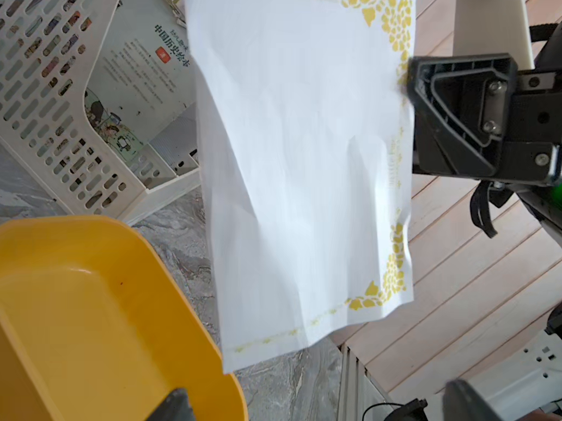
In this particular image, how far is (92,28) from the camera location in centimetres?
37.9

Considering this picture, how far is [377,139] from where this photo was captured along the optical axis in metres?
0.168

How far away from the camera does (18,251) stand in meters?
0.311

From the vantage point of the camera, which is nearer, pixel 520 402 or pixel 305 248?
pixel 305 248

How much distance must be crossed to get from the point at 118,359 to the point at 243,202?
10.93 inches

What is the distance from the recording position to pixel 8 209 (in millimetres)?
380

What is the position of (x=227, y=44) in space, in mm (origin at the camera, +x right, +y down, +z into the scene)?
(-19, -56, 131)

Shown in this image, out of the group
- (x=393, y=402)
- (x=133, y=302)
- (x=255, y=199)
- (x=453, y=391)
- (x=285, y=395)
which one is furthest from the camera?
(x=393, y=402)

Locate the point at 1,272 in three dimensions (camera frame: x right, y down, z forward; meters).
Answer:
(-0.212, 0.043, 0.308)

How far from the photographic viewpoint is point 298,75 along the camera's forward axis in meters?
0.145

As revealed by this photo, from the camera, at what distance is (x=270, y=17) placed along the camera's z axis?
0.135m

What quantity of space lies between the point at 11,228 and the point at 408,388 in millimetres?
788

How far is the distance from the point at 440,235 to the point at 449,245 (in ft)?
0.085

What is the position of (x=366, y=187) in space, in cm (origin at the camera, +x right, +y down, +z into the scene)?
(4.1, -1.0, 17.0)

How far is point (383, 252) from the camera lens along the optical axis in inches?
7.10

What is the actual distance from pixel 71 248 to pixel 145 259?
0.210ft

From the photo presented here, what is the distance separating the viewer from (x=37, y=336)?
31.7 cm

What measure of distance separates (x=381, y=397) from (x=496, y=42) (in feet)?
2.396

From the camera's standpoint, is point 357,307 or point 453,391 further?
point 357,307

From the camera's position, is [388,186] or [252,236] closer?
[252,236]

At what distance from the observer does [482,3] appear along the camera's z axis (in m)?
0.210

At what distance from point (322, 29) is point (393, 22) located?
0.122ft

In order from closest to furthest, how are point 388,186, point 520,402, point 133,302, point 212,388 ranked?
point 388,186 < point 212,388 < point 133,302 < point 520,402
